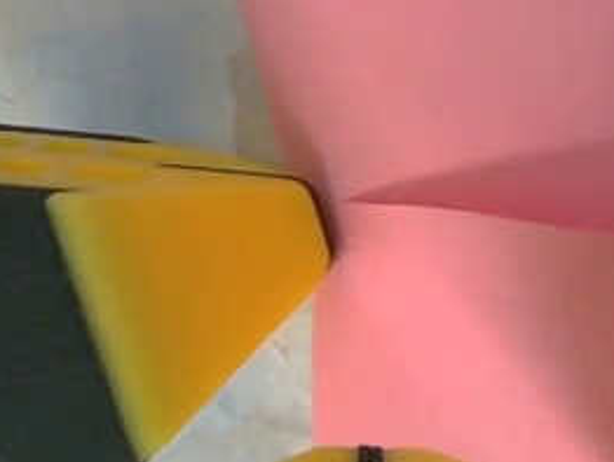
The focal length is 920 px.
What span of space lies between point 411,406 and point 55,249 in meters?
0.057

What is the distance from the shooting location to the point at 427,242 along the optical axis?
0.401ft

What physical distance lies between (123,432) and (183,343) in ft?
0.042

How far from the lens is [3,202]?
111mm

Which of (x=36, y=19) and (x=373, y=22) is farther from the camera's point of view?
(x=36, y=19)

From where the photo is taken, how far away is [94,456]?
4.65 inches

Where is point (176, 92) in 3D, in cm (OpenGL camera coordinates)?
(-2.3, 2.5, -16.6)

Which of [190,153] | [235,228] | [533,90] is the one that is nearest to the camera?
[533,90]

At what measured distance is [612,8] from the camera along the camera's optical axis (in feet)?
0.287

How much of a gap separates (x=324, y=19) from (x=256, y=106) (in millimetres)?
25

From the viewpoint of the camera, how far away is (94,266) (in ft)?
0.369

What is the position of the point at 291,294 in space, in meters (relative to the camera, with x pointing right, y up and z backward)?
(-0.002, -0.009, -0.131)

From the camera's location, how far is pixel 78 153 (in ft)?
0.459

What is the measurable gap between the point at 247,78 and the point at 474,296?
2.07 inches

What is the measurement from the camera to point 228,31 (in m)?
0.146

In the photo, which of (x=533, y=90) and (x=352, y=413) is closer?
(x=533, y=90)

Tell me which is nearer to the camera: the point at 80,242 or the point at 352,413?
the point at 80,242

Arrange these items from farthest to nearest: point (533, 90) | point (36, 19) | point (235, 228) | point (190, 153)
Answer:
point (36, 19) → point (190, 153) → point (235, 228) → point (533, 90)

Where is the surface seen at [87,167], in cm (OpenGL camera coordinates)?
(-3.0, 0.9, -12.9)

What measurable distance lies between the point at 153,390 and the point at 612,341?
5.5 cm

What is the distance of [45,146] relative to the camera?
0.145 metres

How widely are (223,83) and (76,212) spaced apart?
4.9 centimetres

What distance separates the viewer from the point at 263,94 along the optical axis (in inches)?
5.64
